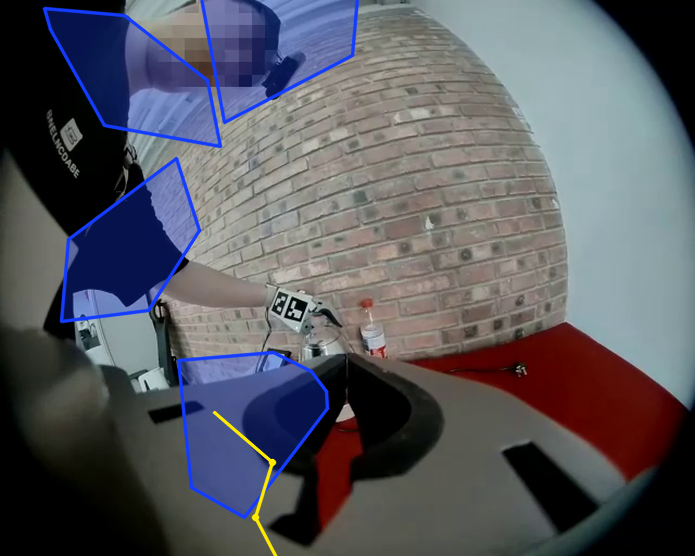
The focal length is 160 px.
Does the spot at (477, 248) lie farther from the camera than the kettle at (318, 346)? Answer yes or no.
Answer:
yes
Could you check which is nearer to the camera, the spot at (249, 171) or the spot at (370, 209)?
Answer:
the spot at (370, 209)
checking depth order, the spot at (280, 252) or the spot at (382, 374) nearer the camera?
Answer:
the spot at (382, 374)
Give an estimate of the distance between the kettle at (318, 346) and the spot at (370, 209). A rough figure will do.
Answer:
39 centimetres
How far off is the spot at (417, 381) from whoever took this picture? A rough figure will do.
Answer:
6 centimetres
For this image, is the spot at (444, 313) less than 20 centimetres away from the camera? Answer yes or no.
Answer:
no
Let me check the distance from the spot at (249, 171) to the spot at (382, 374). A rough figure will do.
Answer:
77 centimetres
